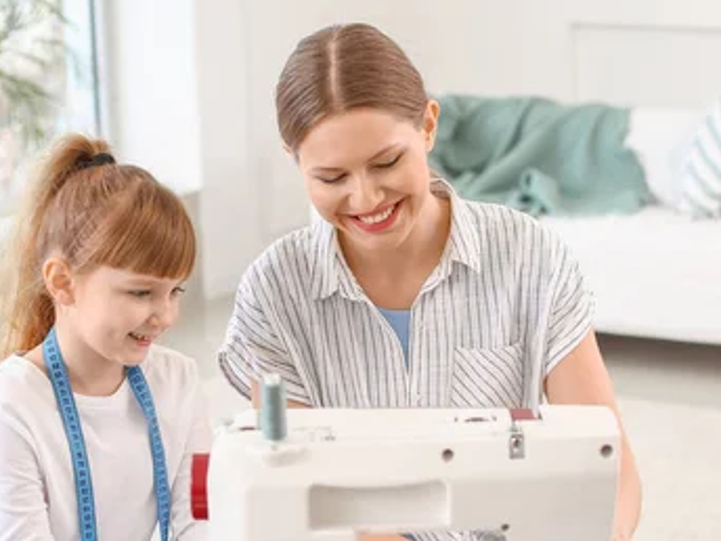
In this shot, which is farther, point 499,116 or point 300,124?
point 499,116

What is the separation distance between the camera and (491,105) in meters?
5.37

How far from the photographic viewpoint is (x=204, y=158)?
571 cm

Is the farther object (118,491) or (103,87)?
(103,87)

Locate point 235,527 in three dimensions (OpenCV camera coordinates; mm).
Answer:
(-117, 242, 1654)

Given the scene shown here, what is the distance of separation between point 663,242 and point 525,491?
3230 mm

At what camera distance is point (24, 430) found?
203 centimetres

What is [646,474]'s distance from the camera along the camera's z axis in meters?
4.09

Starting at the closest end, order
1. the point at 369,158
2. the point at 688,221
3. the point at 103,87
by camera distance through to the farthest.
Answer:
the point at 369,158
the point at 688,221
the point at 103,87

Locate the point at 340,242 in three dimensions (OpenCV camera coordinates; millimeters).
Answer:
(-24, -34, 2147)

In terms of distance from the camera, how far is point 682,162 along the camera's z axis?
505 centimetres

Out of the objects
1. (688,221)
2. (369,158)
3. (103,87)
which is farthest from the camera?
(103,87)

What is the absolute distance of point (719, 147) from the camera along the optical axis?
16.0 ft

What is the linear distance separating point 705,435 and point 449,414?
2.76 meters

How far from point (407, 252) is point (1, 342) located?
1.80 ft

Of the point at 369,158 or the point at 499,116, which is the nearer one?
the point at 369,158

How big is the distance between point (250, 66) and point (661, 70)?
1.45 meters

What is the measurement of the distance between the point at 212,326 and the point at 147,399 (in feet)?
10.9

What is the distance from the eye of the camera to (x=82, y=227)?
80.9 inches

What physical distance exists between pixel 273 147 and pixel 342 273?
3.97 metres

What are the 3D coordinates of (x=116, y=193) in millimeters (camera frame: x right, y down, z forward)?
(-283, -89, 2054)

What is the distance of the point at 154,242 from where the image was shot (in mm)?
2026

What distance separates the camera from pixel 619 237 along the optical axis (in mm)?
4885
